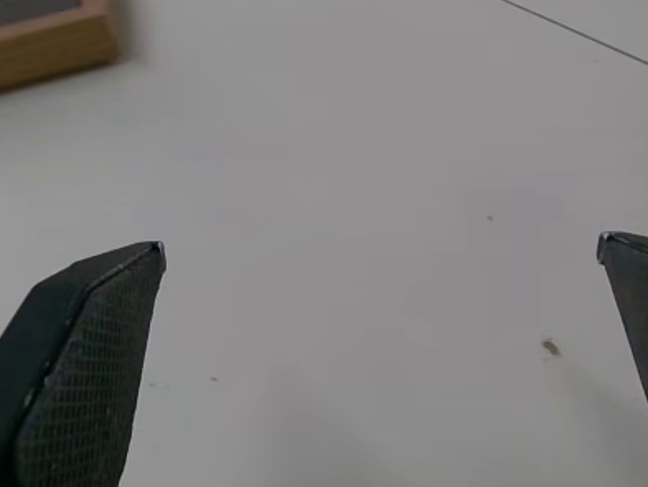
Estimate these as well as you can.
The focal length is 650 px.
How much distance separates the camera from pixel x=526, y=383, in inches? No need to be exact. Answer in JSON. Answer: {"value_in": 6}
For pixel x=625, y=236 and pixel x=544, y=52, which is farther from the camera? Answer in JSON. Answer: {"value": "pixel x=544, y=52"}
For this image, is pixel x=7, y=378 less than 1.3 inches away from the camera? Answer in JSON. Answer: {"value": false}
Give me the depth of pixel x=426, y=444. I need it in inches. No need to be exact. Answer in JSON. Answer: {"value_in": 6}
Please report the distance between the lens and pixel x=122, y=365. I need it in inches. No need to be exact. Answer in JSON. Answer: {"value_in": 3}
Checking: how far is pixel x=33, y=299 from my camera right now, in inches? No need to be exact. Answer in JSON. Answer: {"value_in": 3}
what's the real distance pixel x=122, y=365 to pixel x=625, y=236
I need it in inches. No need to be exact. Answer in JSON. Answer: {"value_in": 3}
